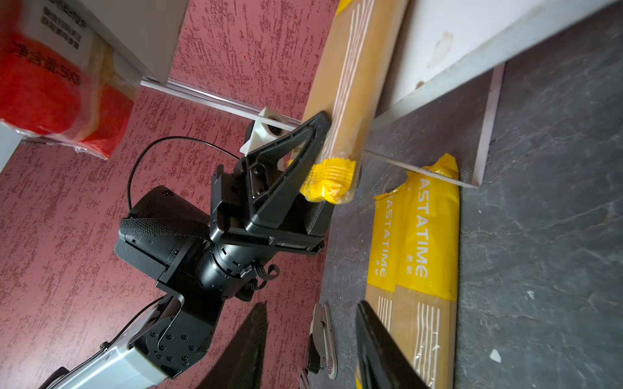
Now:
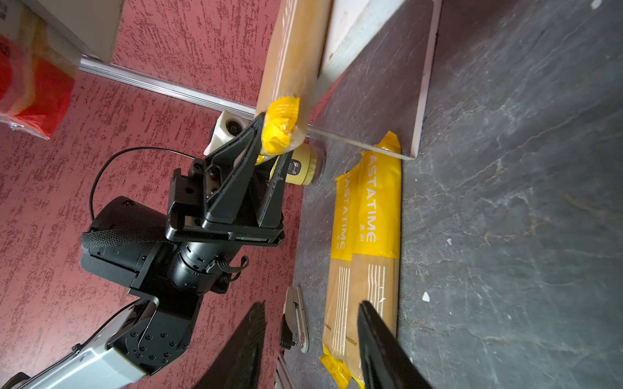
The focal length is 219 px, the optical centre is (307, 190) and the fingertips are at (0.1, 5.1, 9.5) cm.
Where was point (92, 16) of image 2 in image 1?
[154, 40]
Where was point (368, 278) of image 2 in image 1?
[417, 318]
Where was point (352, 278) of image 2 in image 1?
[395, 313]
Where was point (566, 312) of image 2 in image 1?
out of view
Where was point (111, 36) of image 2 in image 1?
[169, 57]
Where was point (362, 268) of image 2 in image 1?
[409, 305]
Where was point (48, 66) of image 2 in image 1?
[112, 91]
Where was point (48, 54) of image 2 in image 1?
[113, 79]
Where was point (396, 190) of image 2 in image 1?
[453, 221]
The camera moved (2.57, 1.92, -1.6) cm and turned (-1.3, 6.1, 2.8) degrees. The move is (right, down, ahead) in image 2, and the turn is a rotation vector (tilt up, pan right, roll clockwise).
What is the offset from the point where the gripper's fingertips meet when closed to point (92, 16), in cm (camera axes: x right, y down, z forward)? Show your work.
Same point in image 1: (154, 40)
Lens distortion: small, but non-square pixels can throw off triangulation
Depth by eye ≈ 16.1 cm
Right of the camera ≈ -15.9 cm
Down from the camera ≈ -12.0 cm
From the fingertips = (right, down, depth) − fingertips = (-15.9, -12.0, 16.1) − (0.1, 5.1, 9.5) = (-16.0, -17.1, 6.6) cm
If I closed now, would that point be between the fingertips? no
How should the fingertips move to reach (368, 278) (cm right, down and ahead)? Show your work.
Same point in image 1: (417, 318)
Lens distortion: small
Corrected for the turn = (417, 318) rotated by (1.3, -6.1, -2.8) degrees = (394, 301)
Parallax in x = 394 − 368 = 26 px
Pixels from centre = 394 − 307 = 87 px
Depth = (focal length × move right − pixels from centre × move ahead) / parallax = (219 × 2.57 − 87 × (-1.6)) / 26 = (562.83 − (-139.2)) / 26 = 702.03 / 26 = 27.0 cm
Right of the camera ≈ 7.6 cm
Down from the camera ≈ 10.1 cm
From the fingertips = (right, down, depth) − fingertips = (7.6, 10.1, 27.0) − (0.1, 5.1, 9.5) = (7.5, 5.0, 17.5) cm
If I closed now, would that point be between the fingertips? no
